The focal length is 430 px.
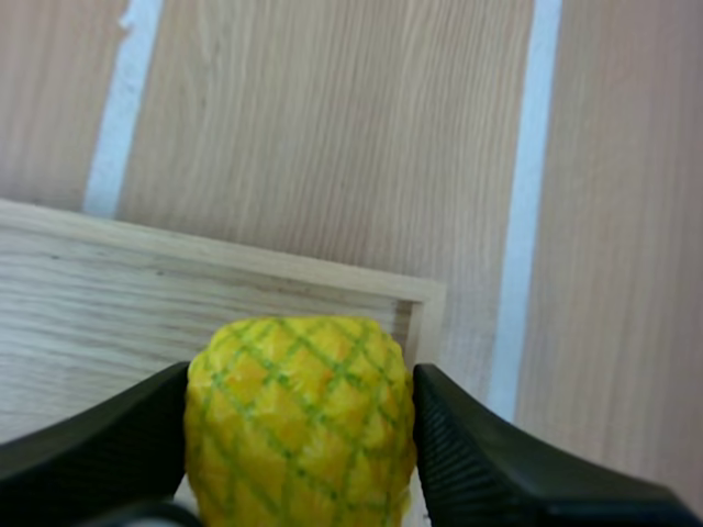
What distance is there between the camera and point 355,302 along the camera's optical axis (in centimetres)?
15.6

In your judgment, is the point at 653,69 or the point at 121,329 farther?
the point at 653,69

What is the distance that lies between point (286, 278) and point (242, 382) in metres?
0.053

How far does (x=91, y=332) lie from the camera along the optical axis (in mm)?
147

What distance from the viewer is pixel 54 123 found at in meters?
0.160

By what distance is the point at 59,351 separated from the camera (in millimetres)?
146

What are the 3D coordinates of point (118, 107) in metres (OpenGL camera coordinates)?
(-0.091, 0.062, -0.163)

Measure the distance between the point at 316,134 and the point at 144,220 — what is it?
7.4cm

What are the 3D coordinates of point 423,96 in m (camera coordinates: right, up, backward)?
(0.028, 0.071, -0.174)

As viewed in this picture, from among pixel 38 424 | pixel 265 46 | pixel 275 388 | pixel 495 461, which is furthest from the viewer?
pixel 265 46

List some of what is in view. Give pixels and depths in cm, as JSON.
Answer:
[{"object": "pineapple", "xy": [297, 439], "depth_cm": 8.9}, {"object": "wooden tray", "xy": [220, 286], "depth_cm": 15.2}]

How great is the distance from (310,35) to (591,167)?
13.0cm

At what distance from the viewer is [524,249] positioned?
0.174 meters

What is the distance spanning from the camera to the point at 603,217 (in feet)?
0.584

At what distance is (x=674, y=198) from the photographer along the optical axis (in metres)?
0.182

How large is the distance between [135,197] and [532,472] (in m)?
0.158

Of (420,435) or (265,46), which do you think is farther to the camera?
(265,46)

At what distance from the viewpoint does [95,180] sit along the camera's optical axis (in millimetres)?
160
